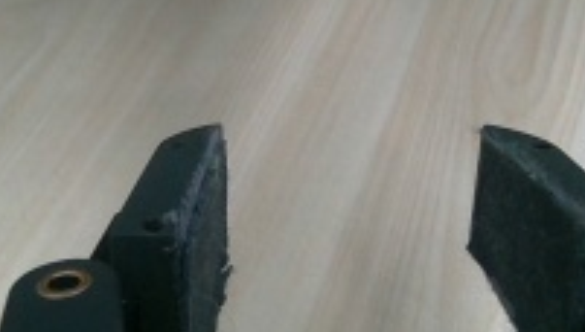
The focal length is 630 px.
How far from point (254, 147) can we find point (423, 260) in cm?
6.1

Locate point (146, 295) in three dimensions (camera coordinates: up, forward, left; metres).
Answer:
(-0.015, 0.075, 0.017)

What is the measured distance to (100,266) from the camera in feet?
0.237

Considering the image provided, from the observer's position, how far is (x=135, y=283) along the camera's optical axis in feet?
0.244

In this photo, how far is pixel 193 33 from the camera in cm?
22.3

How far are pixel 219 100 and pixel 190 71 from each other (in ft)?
0.055

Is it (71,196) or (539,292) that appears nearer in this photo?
(539,292)

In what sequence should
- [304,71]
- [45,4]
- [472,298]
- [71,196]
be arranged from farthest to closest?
[45,4] > [304,71] > [71,196] > [472,298]

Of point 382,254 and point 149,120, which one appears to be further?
point 149,120

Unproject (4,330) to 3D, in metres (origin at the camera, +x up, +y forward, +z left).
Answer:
(-0.016, 0.063, 0.028)

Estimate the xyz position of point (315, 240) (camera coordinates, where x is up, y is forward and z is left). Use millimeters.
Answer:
(-21, 179, -7)

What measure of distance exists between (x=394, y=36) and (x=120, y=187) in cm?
10.6

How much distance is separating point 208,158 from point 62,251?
10.3 centimetres

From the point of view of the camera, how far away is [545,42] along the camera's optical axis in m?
0.216

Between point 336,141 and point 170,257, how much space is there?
128mm

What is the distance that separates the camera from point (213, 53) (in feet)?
0.713

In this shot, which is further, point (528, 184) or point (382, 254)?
point (382, 254)

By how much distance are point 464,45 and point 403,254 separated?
0.083 meters

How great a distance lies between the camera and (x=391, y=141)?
0.643 ft

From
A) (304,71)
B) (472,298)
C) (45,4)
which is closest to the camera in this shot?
(472,298)

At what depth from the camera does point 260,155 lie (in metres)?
0.194

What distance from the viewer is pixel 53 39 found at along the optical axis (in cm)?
22.3

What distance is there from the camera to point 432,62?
8.36 inches
